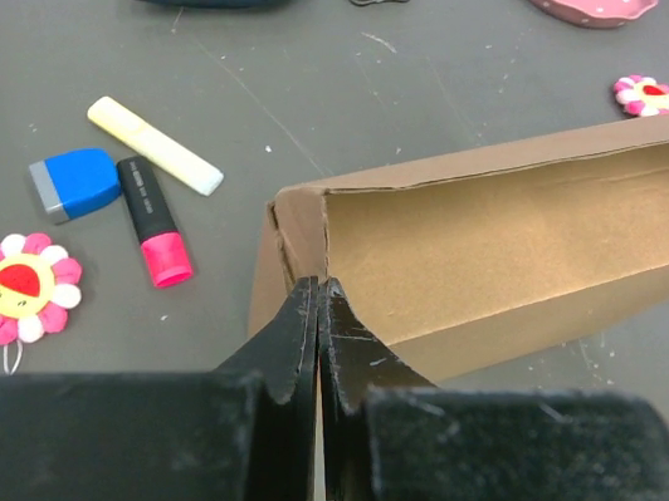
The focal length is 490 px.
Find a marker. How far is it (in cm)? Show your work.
Position in the image: (165, 254)
Endpoints: (134, 226), (170, 215)
Size in pixels = sqrt((170 - 134)^2 + (226 - 215)^2) = 38 px
Physical size ≈ 2.5 cm
Depth = focal length * physical size / size in pixels = 490 * 2.5 / 38 = 32.2 cm
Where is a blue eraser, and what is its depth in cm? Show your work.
Position in the image: (76, 182)
Endpoints: (66, 153), (87, 212)
Size in pixels = sqrt((87 - 66)^2 + (212 - 153)^2) = 63 px
Physical size ≈ 4.6 cm
Depth = focal length * physical size / size in pixels = 490 * 4.6 / 63 = 35.8 cm
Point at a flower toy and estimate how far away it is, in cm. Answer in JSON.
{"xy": [643, 97], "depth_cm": 49.2}
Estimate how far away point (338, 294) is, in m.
0.130
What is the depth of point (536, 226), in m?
0.189
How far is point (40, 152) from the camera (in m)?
0.369
